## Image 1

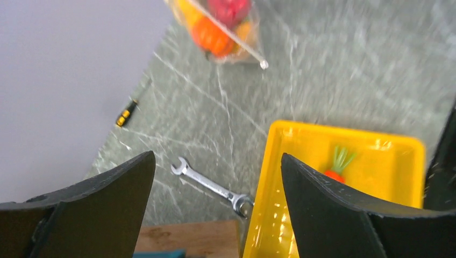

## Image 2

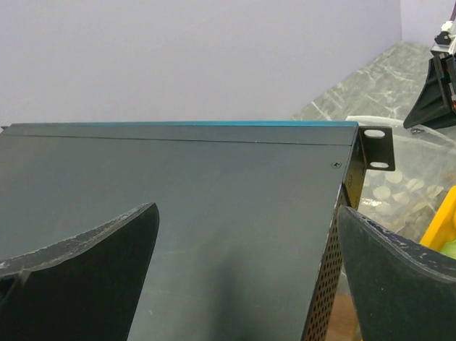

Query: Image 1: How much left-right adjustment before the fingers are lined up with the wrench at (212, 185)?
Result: 2.8 centimeters to the left
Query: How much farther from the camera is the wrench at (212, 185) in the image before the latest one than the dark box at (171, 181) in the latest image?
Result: 29.7 centimeters
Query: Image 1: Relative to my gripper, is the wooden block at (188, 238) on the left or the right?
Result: left
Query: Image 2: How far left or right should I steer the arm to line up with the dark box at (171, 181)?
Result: 5.6 centimeters to the left
